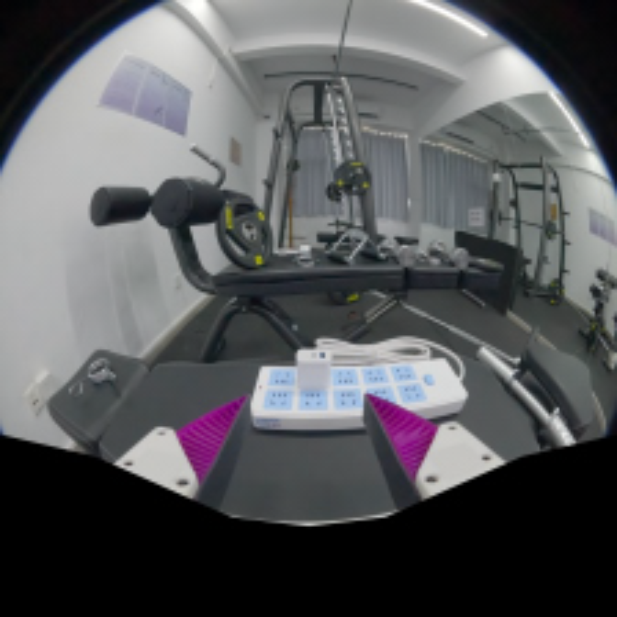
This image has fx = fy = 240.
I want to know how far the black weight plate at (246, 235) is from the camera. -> about 80.1 centimeters
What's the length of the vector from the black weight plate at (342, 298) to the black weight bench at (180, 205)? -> about 166.9 centimeters
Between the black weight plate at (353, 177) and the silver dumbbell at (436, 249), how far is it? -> about 121.3 centimeters
